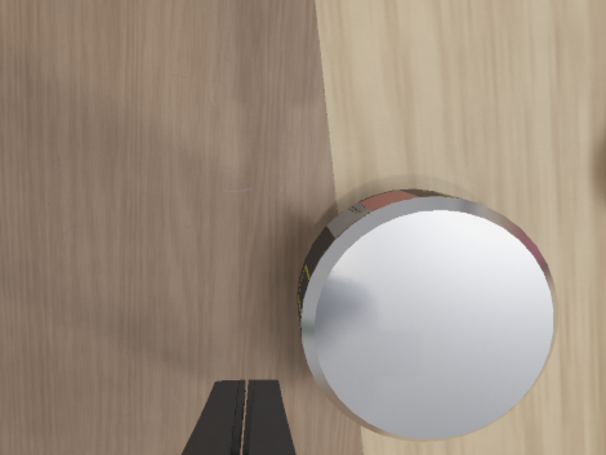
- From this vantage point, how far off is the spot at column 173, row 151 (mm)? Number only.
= 170
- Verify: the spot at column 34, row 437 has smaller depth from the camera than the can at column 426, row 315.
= no
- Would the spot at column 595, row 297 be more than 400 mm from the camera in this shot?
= no
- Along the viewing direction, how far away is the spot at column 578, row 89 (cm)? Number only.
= 17.5
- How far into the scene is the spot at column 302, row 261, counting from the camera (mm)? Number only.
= 180
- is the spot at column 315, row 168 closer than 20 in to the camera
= yes
